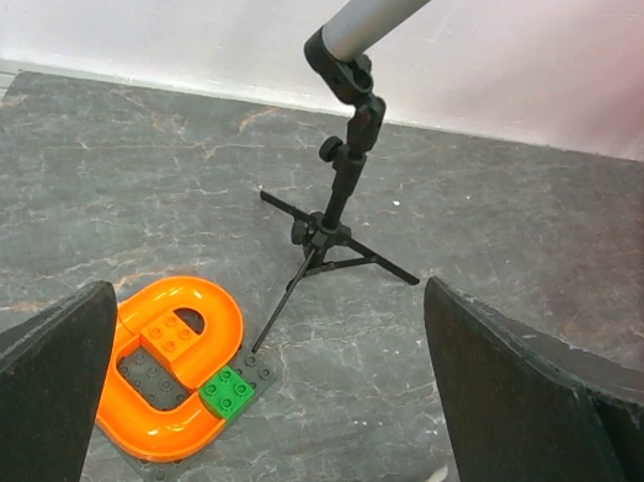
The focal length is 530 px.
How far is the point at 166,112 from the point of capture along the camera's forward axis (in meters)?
0.625

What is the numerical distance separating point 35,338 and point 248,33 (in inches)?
23.78

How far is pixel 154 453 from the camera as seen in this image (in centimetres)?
36.1

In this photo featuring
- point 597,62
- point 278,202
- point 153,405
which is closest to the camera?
point 153,405

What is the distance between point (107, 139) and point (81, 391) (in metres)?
0.513

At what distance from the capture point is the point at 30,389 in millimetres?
93

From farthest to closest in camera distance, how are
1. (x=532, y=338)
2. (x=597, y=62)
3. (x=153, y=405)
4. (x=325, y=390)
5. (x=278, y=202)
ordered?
1. (x=597, y=62)
2. (x=278, y=202)
3. (x=325, y=390)
4. (x=153, y=405)
5. (x=532, y=338)

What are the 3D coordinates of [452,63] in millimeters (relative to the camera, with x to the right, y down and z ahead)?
(165, -228, 691)

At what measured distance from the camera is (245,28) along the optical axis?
632 mm

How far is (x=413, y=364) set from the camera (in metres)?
0.491

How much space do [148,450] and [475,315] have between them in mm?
316

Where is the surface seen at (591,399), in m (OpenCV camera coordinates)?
(0.037, 0.022, 0.077)

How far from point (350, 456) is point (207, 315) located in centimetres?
15.9

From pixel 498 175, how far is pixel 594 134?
0.658 ft

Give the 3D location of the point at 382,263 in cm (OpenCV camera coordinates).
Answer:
(5.6, 2.2, 51.9)

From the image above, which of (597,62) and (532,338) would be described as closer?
(532,338)

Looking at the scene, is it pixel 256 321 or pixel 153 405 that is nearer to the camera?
pixel 153 405

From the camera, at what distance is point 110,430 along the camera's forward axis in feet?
1.192

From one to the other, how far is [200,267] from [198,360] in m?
0.113

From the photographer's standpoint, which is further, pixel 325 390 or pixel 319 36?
pixel 325 390

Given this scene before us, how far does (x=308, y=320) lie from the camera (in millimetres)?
492

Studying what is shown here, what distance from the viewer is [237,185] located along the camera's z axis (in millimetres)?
577

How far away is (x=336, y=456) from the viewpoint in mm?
420
